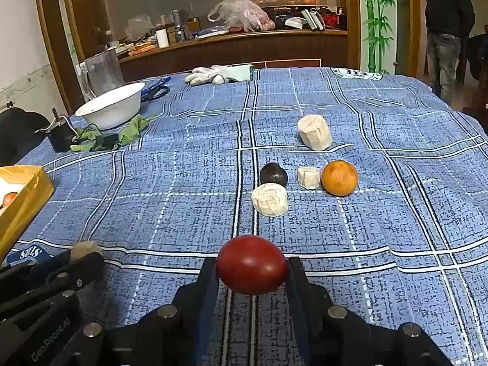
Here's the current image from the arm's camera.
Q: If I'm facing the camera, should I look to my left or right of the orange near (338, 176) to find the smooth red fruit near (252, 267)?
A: right
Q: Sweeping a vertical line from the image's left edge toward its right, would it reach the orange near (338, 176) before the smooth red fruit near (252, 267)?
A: no
